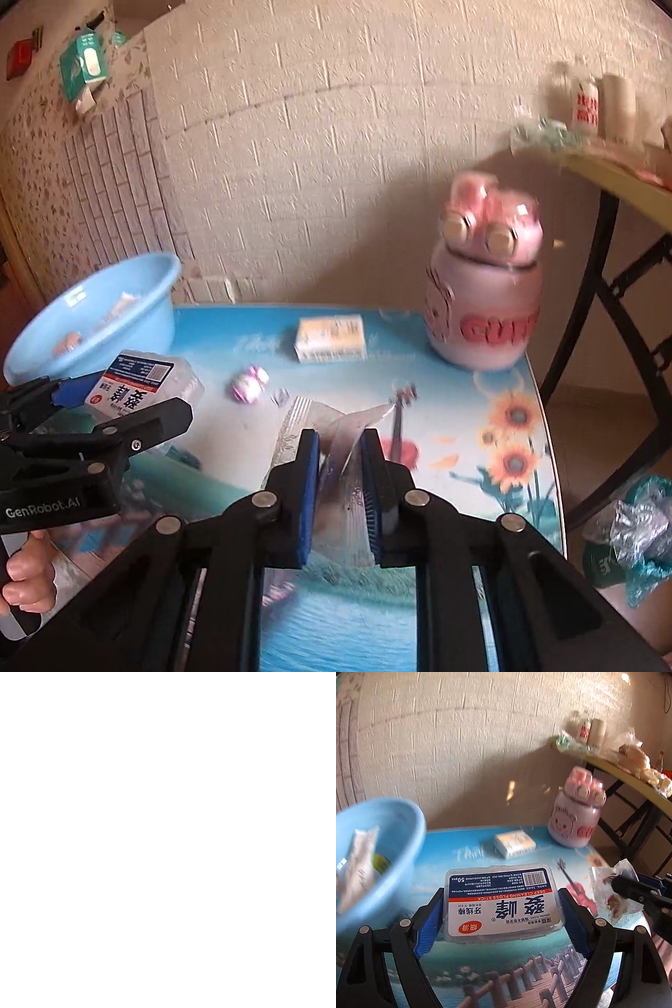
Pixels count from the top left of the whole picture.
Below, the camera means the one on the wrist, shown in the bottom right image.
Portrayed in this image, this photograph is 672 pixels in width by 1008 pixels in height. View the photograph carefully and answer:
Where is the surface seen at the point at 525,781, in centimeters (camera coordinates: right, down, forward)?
(9.8, -27.3, 70.7)

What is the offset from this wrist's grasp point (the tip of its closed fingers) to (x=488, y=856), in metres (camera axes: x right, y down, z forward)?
(-0.026, -0.013, 0.146)

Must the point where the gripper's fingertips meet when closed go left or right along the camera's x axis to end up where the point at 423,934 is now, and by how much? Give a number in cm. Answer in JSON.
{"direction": "left", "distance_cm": 4.2}

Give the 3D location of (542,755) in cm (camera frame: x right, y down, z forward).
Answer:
(17.4, -38.4, 63.4)

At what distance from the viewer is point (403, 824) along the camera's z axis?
0.207 metres

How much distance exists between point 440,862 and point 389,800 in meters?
0.144

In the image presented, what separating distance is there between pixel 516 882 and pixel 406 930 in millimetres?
76

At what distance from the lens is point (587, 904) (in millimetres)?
213

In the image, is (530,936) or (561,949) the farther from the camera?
(561,949)

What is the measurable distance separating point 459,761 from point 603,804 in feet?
1.839

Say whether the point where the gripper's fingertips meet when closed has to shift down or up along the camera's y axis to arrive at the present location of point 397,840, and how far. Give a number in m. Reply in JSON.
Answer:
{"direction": "up", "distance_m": 0.042}

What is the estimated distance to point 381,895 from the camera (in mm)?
89

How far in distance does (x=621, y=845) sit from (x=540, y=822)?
48.7 centimetres

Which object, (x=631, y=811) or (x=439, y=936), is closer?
(x=439, y=936)

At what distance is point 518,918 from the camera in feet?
0.294

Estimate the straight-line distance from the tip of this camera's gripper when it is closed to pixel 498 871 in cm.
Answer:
2.6

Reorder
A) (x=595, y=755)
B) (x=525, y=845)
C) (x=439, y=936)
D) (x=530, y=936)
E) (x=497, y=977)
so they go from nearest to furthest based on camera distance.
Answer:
(x=530, y=936)
(x=497, y=977)
(x=439, y=936)
(x=525, y=845)
(x=595, y=755)

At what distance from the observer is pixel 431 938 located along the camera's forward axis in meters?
0.073

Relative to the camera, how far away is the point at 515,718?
50.9 cm

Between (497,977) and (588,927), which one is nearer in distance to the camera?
(588,927)

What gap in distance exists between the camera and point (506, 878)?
0.354ft

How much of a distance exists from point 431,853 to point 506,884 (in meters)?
0.202

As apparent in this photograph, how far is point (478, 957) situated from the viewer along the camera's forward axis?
139 millimetres

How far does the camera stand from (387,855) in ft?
0.766

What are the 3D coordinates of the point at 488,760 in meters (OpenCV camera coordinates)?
(-0.065, -0.336, 0.611)

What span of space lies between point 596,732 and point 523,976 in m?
0.869

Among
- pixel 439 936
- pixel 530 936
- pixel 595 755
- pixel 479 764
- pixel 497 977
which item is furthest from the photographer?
pixel 479 764
